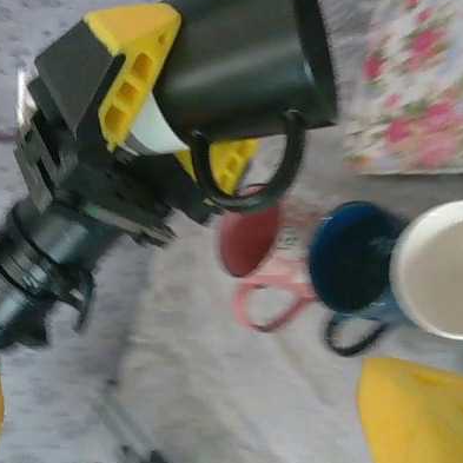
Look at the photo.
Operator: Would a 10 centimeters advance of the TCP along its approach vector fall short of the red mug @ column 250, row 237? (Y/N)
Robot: Y
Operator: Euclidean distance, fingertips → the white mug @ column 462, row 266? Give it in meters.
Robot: 0.271 meters
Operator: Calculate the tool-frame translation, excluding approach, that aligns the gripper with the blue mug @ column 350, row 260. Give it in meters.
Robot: right 0.155 meters; down 0.144 meters
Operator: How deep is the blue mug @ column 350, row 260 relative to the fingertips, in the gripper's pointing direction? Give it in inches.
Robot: 10.9 inches
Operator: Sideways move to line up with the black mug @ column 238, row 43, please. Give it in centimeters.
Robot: right 2.5 centimeters
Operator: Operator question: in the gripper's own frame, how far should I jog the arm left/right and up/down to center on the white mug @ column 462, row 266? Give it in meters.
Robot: right 0.184 meters; down 0.087 meters
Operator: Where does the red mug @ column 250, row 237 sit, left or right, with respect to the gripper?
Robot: right
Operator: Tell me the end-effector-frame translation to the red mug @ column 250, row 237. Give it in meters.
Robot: right 0.075 meters; down 0.148 meters; forward 0.329 meters
